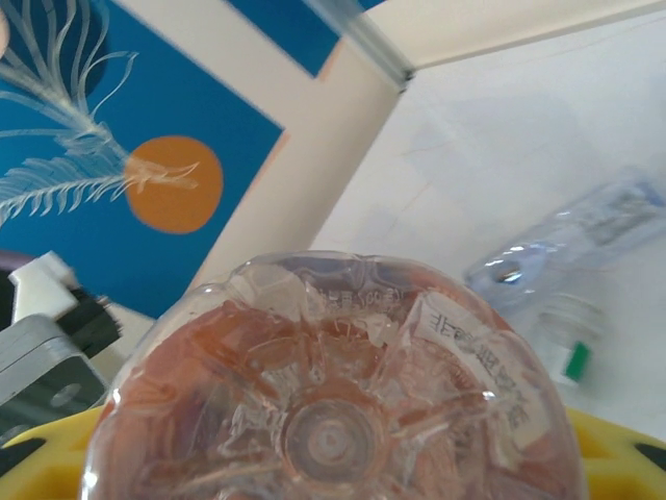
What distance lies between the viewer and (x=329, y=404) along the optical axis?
62 millimetres

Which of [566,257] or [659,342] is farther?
[566,257]

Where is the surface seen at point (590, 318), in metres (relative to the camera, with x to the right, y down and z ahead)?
(0.185, 0.048, 0.288)

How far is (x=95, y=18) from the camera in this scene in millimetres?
576

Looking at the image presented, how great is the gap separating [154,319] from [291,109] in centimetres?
44.1

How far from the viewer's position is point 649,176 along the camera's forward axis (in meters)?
0.34

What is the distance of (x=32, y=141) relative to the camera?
571mm

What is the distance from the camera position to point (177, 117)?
65.4cm

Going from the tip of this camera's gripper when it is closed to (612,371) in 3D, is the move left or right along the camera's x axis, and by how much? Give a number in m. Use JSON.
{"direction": "right", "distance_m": 0.201}

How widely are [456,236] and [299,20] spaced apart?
1.623 feet

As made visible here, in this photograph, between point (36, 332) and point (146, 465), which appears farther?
point (36, 332)

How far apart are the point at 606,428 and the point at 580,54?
1.720 ft

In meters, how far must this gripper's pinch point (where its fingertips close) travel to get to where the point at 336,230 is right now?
0.60

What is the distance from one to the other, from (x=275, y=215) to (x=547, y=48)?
492mm

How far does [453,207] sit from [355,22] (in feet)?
1.46

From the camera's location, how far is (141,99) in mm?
624

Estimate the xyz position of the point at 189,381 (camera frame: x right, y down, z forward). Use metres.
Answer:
(-0.021, 0.020, 0.061)

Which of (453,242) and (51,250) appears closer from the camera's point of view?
(453,242)

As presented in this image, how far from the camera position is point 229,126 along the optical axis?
2.277ft

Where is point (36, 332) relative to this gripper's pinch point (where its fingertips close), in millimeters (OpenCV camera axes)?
(-97, -7, 38)

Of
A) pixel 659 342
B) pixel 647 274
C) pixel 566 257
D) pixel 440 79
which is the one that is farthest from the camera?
pixel 440 79

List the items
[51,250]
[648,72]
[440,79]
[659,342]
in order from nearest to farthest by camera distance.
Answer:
[659,342], [648,72], [51,250], [440,79]

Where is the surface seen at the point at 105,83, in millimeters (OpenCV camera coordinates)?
(-333, -245, 599)

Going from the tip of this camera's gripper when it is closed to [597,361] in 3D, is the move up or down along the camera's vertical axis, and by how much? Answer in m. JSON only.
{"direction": "down", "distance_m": 0.049}

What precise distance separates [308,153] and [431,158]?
0.27 metres

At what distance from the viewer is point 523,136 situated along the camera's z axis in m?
0.47

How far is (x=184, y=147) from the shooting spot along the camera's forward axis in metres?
0.67
